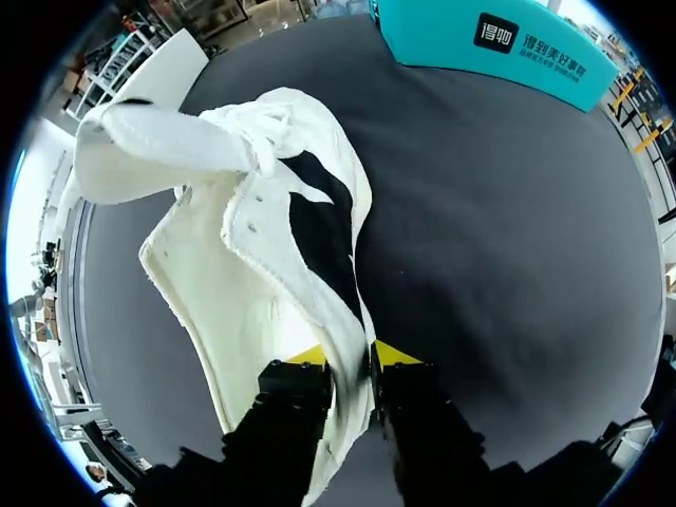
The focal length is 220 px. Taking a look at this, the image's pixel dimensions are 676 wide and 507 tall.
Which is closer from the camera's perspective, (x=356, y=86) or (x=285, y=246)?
(x=285, y=246)

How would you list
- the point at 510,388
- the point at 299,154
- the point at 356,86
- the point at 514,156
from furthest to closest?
the point at 356,86
the point at 514,156
the point at 510,388
the point at 299,154

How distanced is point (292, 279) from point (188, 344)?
0.201 metres

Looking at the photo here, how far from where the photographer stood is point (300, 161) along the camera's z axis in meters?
0.108

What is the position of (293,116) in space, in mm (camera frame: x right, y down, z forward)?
(-40, -94, 120)

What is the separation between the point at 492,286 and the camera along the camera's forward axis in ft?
0.497

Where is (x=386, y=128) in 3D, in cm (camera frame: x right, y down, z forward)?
(3.1, -12.5, 18.4)

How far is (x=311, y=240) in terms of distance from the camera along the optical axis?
94 mm

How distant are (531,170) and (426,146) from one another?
119 millimetres

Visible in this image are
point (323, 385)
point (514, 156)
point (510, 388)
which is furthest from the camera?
point (514, 156)

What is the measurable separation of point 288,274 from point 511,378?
19.7cm

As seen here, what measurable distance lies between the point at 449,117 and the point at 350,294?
20.4 centimetres

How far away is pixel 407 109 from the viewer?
0.185 m

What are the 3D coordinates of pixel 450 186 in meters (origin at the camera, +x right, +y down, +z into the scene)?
(0.082, -0.062, 0.168)

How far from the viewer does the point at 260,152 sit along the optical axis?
0.086 m

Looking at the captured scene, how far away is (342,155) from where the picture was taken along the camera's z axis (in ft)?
0.449

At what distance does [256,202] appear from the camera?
0.249ft

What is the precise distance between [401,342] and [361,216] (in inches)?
3.91

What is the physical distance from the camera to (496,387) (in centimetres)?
13.7

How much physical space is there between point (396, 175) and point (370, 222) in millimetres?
47

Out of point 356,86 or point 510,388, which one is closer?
point 510,388

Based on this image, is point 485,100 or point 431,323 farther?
point 485,100

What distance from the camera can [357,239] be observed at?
17.0cm
